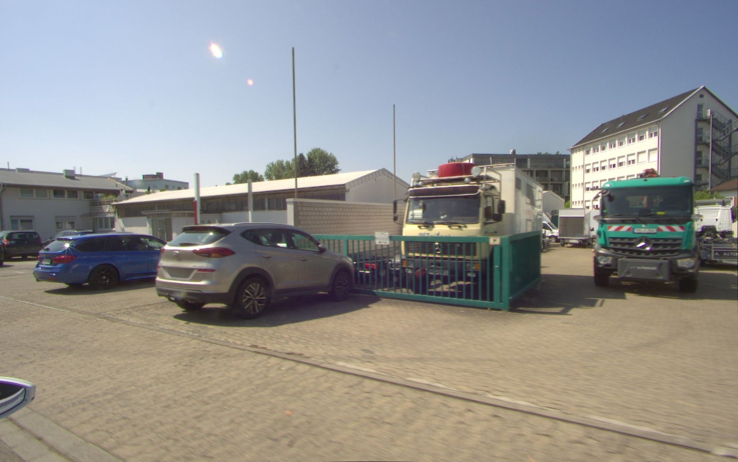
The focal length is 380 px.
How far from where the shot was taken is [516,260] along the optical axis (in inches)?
341

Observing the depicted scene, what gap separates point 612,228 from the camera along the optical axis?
10781 millimetres

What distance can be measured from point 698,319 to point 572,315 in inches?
95.6

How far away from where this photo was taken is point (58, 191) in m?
38.3

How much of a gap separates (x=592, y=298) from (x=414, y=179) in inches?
223

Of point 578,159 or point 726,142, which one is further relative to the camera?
point 578,159

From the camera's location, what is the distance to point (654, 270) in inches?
394

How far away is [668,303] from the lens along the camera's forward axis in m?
9.39

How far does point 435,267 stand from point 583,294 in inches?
205

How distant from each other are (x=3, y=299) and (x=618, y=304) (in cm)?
1418

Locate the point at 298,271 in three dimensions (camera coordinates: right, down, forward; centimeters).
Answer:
(-140, 63, 742)

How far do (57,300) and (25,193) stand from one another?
3528cm

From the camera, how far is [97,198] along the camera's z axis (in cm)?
3733

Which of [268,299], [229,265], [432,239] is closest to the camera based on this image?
[229,265]

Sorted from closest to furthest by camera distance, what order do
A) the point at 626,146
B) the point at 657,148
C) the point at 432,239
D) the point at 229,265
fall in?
the point at 229,265 → the point at 432,239 → the point at 657,148 → the point at 626,146

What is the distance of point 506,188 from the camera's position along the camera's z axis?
10280 mm

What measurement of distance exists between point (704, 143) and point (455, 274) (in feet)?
208

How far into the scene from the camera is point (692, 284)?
10473 mm

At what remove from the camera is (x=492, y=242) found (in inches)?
310

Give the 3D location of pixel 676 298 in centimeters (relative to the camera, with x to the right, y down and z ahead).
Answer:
(824, 156, 1012)

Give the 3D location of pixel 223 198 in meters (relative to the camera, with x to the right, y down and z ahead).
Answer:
(-10.58, -2.78, 27.37)

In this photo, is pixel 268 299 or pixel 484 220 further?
pixel 484 220

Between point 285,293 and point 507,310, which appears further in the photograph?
point 507,310
